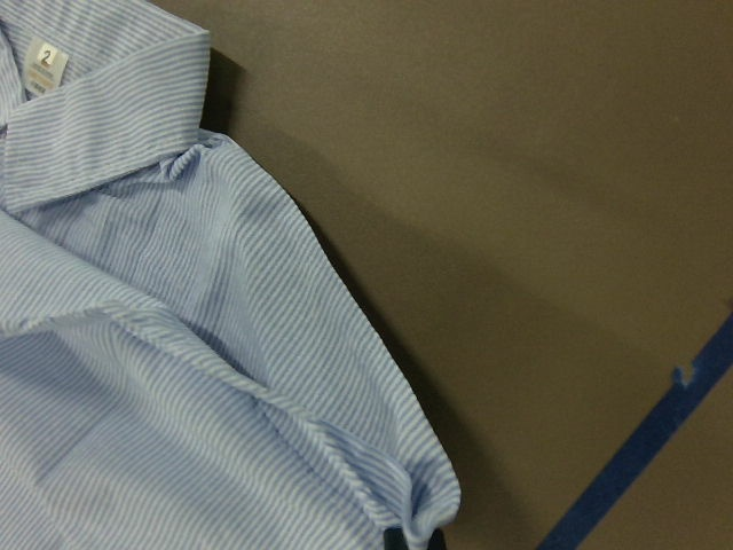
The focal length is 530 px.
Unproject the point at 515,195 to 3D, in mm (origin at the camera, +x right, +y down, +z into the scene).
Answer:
(54, -28, 193)

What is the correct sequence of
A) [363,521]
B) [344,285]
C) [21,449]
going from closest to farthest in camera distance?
[363,521], [344,285], [21,449]

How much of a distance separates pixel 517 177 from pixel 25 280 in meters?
0.202

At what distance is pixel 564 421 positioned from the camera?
189 mm

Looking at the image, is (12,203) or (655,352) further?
(12,203)

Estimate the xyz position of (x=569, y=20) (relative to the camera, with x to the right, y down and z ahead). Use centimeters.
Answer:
(7.2, -9.0, 18.7)

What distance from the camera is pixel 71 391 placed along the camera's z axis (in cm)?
22.9

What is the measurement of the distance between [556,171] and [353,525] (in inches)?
5.53

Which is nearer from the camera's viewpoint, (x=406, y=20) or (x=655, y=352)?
(x=655, y=352)

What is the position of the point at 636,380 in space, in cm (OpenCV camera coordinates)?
(9.2, 3.7, 18.2)

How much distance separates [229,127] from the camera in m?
0.224

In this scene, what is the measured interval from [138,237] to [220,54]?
87mm

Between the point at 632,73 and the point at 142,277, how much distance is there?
208 millimetres

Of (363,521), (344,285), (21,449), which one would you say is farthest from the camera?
(21,449)

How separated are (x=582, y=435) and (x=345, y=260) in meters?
0.108

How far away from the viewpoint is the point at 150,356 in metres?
0.208

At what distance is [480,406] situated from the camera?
0.197 meters

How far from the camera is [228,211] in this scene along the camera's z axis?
0.211 meters

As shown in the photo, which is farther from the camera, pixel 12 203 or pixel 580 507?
pixel 12 203

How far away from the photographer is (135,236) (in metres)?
0.234

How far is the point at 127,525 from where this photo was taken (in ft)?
0.670

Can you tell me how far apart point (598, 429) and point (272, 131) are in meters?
0.169

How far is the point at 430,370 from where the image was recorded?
202 millimetres
